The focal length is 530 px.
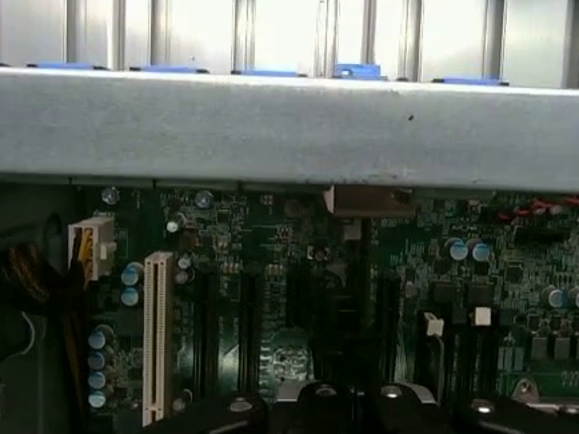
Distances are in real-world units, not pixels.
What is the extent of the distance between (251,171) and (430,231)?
0.550 feet

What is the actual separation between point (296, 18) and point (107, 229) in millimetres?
130

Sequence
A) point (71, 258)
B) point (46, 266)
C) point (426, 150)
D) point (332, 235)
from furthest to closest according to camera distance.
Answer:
point (332, 235)
point (71, 258)
point (46, 266)
point (426, 150)

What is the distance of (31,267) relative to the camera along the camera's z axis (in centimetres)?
17.6

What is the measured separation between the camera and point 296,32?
0.811 ft

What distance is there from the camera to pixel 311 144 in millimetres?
83

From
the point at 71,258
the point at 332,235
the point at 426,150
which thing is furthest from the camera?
the point at 332,235

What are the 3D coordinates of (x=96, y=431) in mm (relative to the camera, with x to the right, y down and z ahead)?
(-88, 98, 248)

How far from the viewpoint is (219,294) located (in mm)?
242

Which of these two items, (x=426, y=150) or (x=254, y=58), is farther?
(x=254, y=58)

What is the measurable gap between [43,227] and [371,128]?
0.175 meters

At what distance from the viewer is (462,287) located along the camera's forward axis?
238mm

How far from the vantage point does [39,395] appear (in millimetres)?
222

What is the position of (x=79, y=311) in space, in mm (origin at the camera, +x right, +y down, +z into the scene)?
(-90, 40, 230)

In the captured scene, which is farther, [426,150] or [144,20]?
[144,20]

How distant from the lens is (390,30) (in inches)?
9.69

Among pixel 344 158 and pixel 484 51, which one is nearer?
pixel 344 158

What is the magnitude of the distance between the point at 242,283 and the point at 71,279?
7.2 centimetres

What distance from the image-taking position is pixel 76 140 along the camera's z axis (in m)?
0.085

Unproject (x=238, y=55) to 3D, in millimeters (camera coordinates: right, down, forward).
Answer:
(-25, -78, 253)

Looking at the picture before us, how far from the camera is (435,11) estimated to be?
0.802 ft

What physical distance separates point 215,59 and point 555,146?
0.644ft
